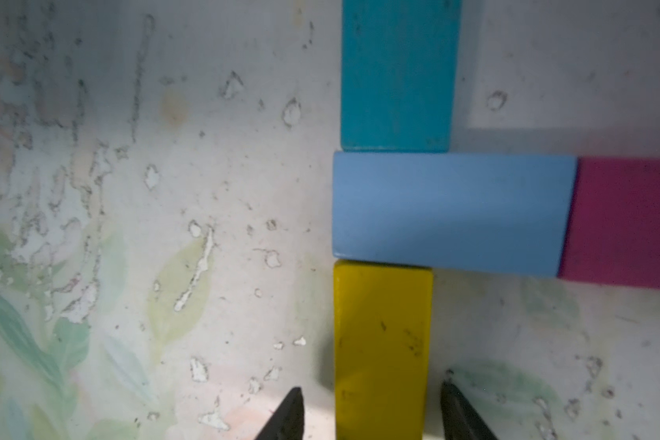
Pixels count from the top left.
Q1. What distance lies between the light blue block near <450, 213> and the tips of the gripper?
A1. About 6.6 cm.

